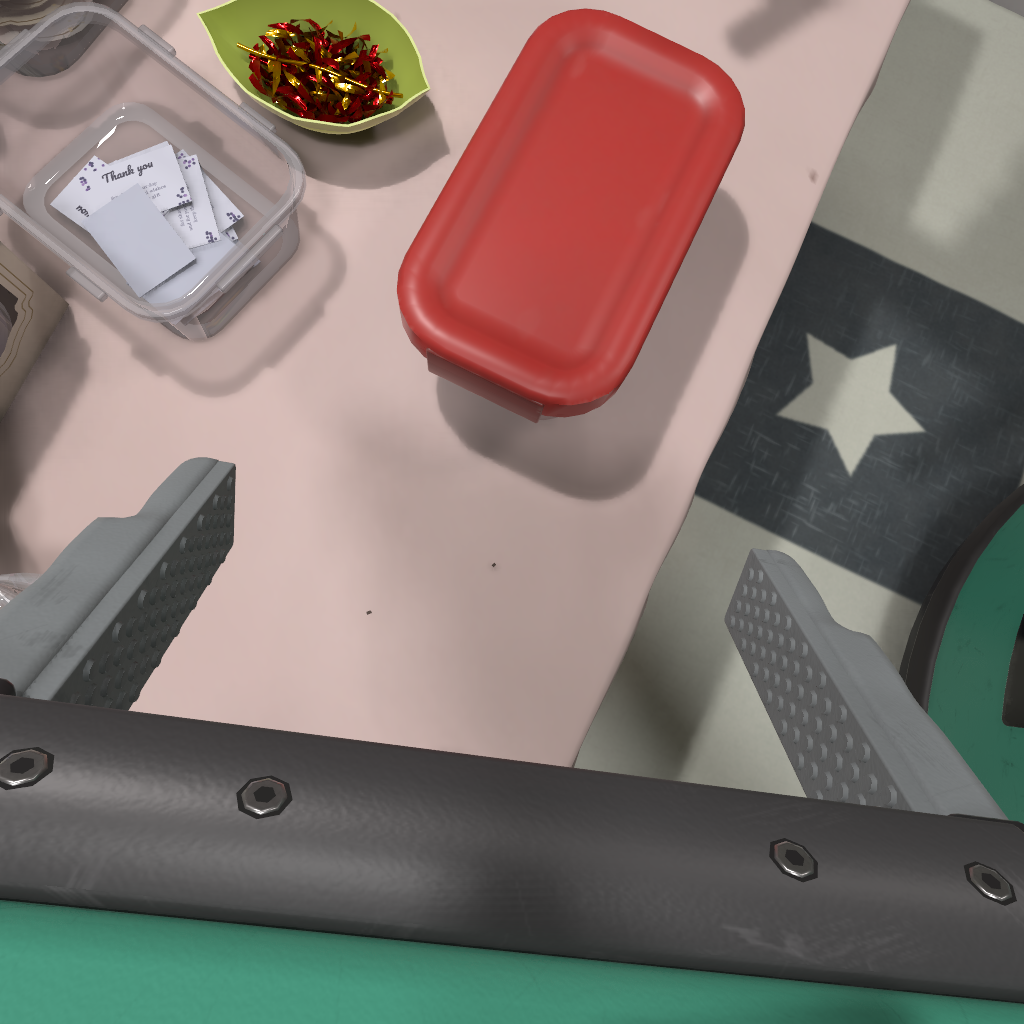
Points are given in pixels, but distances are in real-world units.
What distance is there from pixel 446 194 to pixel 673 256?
9.2 centimetres

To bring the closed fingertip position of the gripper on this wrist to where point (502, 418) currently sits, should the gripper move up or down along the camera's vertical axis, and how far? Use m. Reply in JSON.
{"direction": "up", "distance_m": 0.051}

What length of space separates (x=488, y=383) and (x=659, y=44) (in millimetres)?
164

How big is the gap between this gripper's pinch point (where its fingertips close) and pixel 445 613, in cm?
17.2

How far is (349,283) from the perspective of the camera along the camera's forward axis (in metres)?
0.356

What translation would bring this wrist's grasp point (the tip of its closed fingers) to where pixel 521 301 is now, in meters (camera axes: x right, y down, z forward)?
(0.007, -0.089, 0.127)

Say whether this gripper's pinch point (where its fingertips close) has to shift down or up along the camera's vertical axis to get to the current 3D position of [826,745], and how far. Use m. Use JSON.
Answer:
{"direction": "down", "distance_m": 0.031}

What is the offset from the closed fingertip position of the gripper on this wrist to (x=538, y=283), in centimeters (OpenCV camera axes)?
(1.4, -9.7, 12.9)

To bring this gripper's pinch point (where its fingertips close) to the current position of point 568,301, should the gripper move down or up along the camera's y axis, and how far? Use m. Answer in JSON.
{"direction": "up", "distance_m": 0.089}

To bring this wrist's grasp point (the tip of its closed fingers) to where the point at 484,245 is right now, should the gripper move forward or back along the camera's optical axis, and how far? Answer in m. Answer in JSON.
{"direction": "forward", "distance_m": 0.130}

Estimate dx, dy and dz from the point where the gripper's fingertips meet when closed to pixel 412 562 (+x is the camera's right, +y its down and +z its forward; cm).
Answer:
(-4.0, 1.5, 16.9)

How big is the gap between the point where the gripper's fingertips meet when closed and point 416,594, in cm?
17.4

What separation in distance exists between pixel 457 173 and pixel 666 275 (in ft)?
0.300

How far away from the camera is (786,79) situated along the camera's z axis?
397 millimetres

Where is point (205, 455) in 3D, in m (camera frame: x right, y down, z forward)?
(-0.137, -0.025, 0.335)

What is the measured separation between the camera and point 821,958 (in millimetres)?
64

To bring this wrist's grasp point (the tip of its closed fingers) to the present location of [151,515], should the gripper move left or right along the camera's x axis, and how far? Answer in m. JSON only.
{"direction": "left", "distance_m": 0.058}

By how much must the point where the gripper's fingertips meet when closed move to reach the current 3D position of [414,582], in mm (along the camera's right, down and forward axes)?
(-39, 24, 168)

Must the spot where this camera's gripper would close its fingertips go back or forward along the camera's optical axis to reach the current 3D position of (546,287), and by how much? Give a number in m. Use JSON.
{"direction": "forward", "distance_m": 0.129}

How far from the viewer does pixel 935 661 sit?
0.569m
